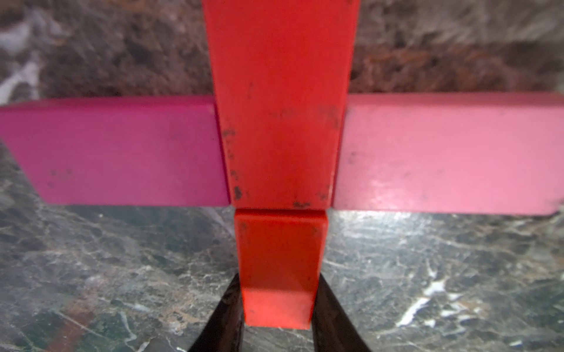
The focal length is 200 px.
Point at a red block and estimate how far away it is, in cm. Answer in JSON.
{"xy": [280, 237], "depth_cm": 6.3}
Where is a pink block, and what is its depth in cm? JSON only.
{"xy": [437, 153], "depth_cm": 4.8}
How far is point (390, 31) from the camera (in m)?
0.050
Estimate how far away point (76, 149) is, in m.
0.054
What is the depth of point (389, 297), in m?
0.098
